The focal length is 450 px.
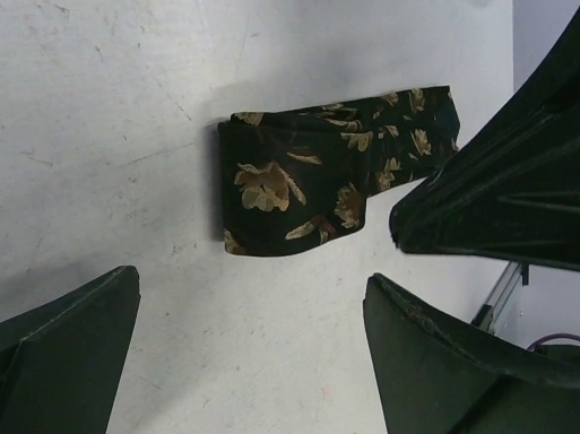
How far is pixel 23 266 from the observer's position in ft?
0.478

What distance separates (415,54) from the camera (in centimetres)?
38.0

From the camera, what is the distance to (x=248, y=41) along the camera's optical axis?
225mm

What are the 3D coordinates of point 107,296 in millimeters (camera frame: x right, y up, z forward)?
(-50, -22, 118)

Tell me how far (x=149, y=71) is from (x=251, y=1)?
7.6 cm

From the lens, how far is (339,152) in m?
0.210

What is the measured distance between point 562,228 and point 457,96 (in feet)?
1.080

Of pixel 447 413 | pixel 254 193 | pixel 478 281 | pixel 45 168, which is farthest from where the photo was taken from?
pixel 478 281

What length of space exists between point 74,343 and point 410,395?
77 mm

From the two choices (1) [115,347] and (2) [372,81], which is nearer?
(1) [115,347]

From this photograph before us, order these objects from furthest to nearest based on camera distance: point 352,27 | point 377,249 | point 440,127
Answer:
point 440,127 → point 377,249 → point 352,27

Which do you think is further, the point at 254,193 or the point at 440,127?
the point at 440,127

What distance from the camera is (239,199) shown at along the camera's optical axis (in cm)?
19.8

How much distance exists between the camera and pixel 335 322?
0.308 metres

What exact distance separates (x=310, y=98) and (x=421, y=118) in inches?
5.57

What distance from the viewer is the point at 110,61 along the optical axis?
167 millimetres

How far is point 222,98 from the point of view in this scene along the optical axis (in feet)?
0.700

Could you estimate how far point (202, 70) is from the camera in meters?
0.203

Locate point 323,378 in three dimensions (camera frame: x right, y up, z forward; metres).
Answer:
(0.023, -0.110, 0.303)

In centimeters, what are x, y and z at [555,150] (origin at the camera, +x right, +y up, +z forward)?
(8.7, 2.2, 15.0)

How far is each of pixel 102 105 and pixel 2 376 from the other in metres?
0.120

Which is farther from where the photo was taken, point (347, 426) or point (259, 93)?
point (347, 426)

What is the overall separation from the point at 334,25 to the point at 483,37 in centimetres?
31.6
